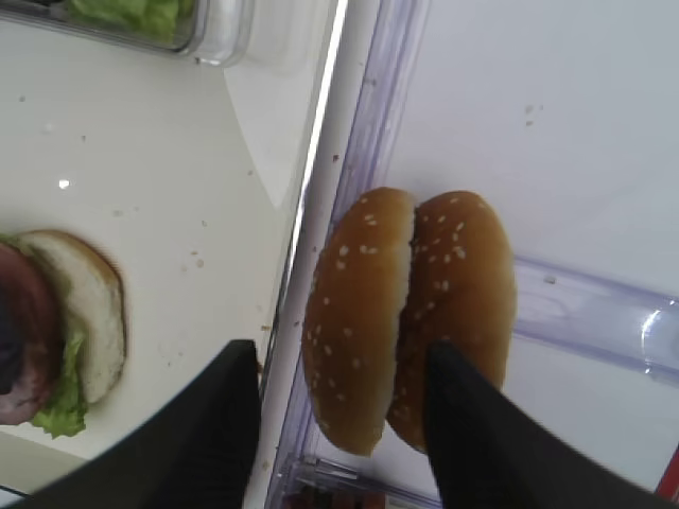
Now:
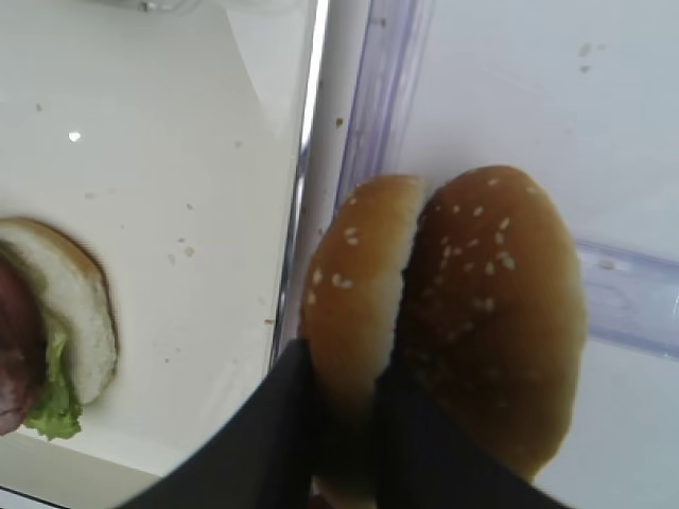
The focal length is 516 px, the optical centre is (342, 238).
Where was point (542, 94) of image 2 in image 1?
[497, 142]
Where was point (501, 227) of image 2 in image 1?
[457, 229]
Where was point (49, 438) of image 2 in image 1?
[53, 436]
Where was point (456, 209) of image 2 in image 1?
[426, 218]
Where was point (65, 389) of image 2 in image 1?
[76, 386]
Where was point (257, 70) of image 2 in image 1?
[269, 113]
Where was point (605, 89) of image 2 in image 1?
[545, 139]
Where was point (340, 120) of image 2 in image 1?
[336, 156]
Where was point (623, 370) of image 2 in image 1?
[569, 378]
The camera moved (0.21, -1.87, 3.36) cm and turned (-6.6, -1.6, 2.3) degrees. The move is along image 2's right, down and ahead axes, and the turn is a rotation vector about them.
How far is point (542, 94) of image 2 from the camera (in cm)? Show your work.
Same point in image 1: (497, 142)
Lens distortion: small
Corrected for the turn = (497, 142) rotated by (6.6, 1.6, -2.3) degrees = (512, 71)
Shift in x = 512 − 542 = -30 px
Pixels from centre = 512 − 342 = 170 px
Depth = (focal length × move right − pixels from centre × move ahead) ÷ shift = (516 × 0.21 − 170 × 3.36) ÷ (-30) = (108.36 − 571.2) ÷ (-30) = -462.84 ÷ (-30) = 15.4 cm
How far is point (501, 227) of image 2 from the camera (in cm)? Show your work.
Same point in image 1: (457, 229)
Lens distortion: small
Corrected for the turn = (457, 229) rotated by (6.6, 1.6, -2.3) degrees = (472, 164)
Shift in y = 164 − 227 = -63 px
Pixels from centre = 164 − 238 = -74 px
Depth = (focal length × move down − pixels from centre × move ahead) ÷ shift = (516 × (-1.87) − (-74) × 3.36) ÷ (-63) = (-964.92 − (-248.64)) ÷ (-63) = -716.28 ÷ (-63) = 11.4 cm
